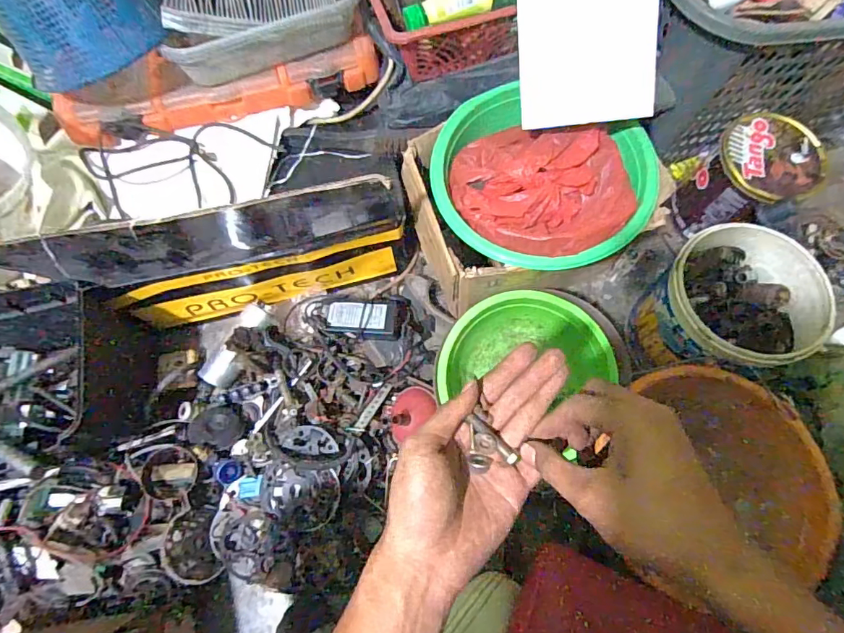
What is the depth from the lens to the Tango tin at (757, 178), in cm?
73.9
